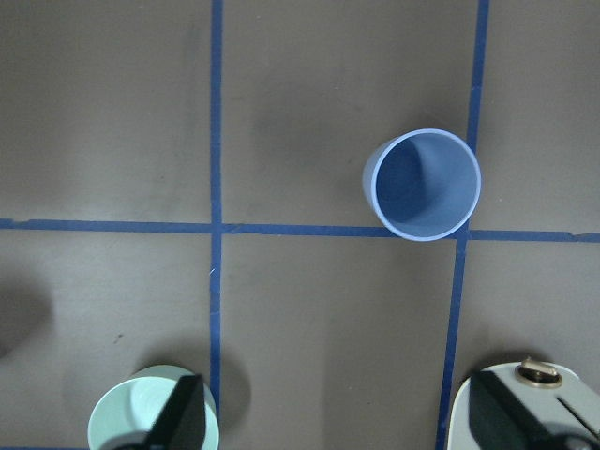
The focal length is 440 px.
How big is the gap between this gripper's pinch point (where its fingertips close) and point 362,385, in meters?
0.31

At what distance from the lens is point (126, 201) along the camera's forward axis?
0.41 m

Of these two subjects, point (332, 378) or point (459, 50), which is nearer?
point (459, 50)

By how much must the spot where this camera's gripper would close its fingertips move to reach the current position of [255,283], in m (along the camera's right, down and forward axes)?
(-0.057, 0.000, 0.266)

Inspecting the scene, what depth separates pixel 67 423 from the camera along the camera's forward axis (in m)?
0.45

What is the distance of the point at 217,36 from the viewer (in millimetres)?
386

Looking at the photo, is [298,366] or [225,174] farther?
[298,366]

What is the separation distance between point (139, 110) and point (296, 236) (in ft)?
0.61

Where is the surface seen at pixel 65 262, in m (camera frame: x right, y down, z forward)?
(-0.227, 0.036, 0.417)

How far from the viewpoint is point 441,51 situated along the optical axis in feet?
1.29

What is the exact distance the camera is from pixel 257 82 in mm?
394

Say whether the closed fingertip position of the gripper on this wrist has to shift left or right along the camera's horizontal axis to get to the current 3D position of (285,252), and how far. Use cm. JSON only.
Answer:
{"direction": "left", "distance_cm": 2.8}

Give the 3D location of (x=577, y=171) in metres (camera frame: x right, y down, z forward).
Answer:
(0.264, -0.052, 0.416)

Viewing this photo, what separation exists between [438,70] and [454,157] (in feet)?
0.36

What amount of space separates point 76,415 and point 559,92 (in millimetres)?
569

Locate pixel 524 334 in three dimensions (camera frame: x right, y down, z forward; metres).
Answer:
(0.226, 0.111, 0.443)

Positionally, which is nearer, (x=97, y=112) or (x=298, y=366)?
(x=97, y=112)

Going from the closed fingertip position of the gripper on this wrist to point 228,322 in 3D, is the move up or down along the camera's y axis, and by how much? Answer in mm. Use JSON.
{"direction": "down", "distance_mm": 38}

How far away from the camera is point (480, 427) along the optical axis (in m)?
0.14

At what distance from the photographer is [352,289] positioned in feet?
1.41

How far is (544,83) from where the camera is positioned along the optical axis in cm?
40.1

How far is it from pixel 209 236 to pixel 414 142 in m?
0.21

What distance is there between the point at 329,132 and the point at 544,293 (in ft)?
0.88

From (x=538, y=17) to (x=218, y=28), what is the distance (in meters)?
0.29

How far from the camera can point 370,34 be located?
0.39m
